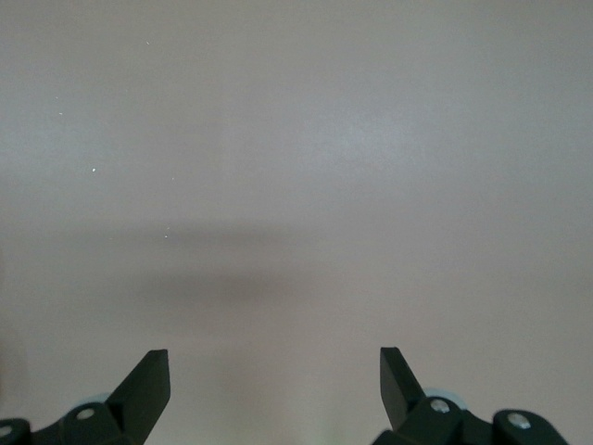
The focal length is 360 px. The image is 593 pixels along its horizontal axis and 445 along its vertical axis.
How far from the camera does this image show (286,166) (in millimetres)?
584

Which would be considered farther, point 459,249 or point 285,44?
point 459,249

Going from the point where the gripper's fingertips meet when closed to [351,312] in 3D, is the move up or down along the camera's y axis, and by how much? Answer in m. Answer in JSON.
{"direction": "down", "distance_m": 0.093}

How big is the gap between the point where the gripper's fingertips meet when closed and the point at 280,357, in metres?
0.497

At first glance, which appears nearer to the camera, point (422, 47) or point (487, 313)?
point (422, 47)

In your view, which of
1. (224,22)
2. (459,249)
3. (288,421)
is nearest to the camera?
(224,22)

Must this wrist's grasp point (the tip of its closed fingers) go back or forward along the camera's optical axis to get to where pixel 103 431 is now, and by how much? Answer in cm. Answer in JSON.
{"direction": "back", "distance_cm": 6.8}

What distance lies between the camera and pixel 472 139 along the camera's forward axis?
1.887 ft

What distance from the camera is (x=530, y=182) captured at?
583 mm

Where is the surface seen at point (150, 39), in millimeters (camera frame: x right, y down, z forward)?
(-233, -291, 560)

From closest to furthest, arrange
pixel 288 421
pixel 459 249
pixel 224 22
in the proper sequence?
pixel 224 22 → pixel 459 249 → pixel 288 421

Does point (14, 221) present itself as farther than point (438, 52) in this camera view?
Yes

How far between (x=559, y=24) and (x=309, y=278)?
0.559 m

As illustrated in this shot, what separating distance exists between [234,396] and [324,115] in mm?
512

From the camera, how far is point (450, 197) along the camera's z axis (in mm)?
588

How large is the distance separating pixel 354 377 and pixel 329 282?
0.181 metres

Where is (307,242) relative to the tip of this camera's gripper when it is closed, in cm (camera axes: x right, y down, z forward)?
(2.5, -2.9, 43.7)

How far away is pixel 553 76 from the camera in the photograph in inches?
22.08

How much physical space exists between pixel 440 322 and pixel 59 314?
0.664 metres

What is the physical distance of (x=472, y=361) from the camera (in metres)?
0.626

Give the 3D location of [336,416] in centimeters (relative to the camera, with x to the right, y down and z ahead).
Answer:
(6.9, 34.8, 64.4)

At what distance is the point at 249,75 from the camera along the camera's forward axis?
0.565 meters

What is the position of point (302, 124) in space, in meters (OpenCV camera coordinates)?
(0.006, -0.159, 0.575)

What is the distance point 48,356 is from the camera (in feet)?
2.074

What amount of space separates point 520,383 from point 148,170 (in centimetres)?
74.1

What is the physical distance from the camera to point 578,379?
0.628 metres

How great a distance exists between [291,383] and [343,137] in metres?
0.435
